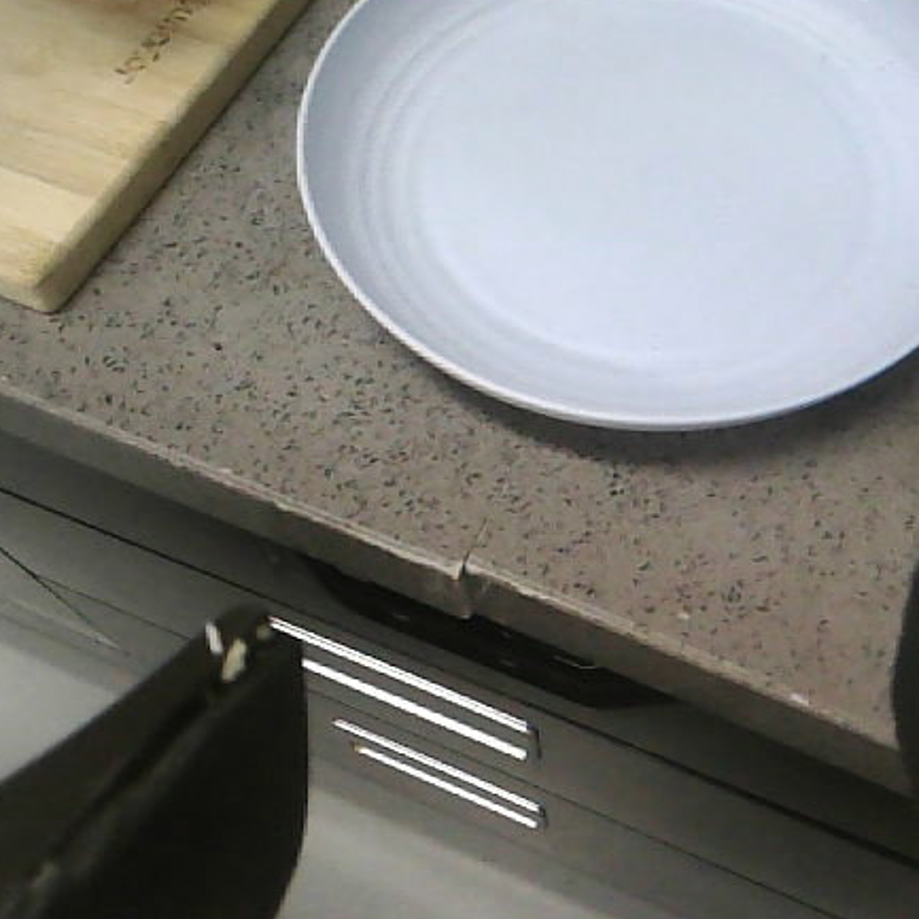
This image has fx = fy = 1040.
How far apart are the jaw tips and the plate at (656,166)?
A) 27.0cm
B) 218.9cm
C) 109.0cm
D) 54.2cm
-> A
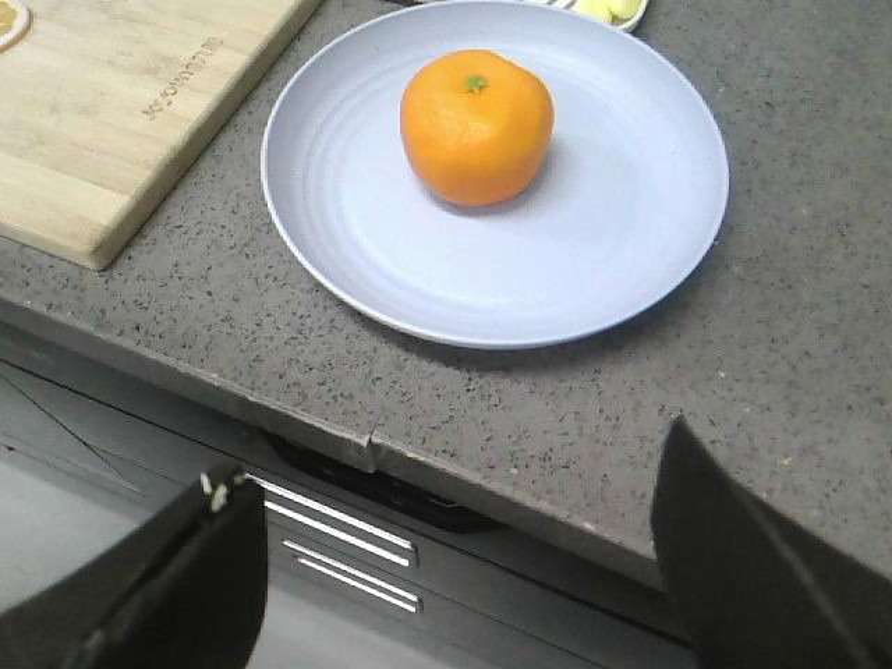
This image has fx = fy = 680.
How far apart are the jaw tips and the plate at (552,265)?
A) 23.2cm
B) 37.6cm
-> A
